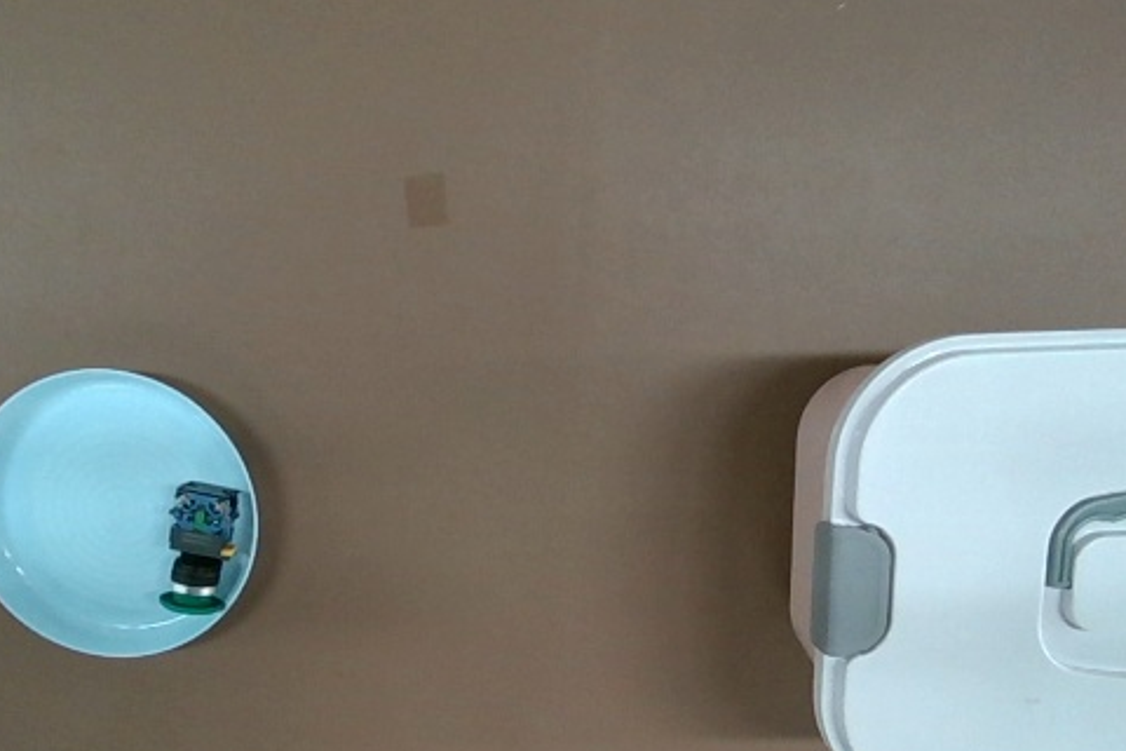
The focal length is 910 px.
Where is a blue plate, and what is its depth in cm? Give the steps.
Pixel: (78, 463)
Edge pixels: (46, 637), (170, 389)
Apparent size = √((170 − 46)² + (637 − 389)²) = 277 px
Actual size ≈ 18.1 cm
Distance from the camera = focal length × actual size / apparent size = 910 × 18.1 / 277 = 59.5 cm
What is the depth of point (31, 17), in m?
0.522
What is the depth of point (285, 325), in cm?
55.8
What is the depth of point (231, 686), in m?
0.608
